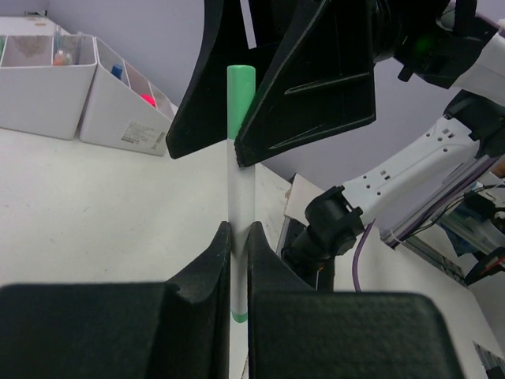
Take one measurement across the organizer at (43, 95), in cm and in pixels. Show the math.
Real size ≈ 14.2 cm
Edge pixels: (48, 36), (48, 135)
Size in pixels = 135 - 36 = 99 px
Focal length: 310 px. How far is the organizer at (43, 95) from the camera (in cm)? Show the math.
Distance from the camera = focal length · real size / size in pixels = 310 · 14.2 / 99 = 44.5 cm
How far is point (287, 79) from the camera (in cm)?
13.3
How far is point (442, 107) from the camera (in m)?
0.659
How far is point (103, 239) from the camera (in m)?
0.385
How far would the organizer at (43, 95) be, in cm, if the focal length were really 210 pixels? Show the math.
Distance from the camera = focal length · real size / size in pixels = 210 · 14.2 / 99 = 30.1 cm
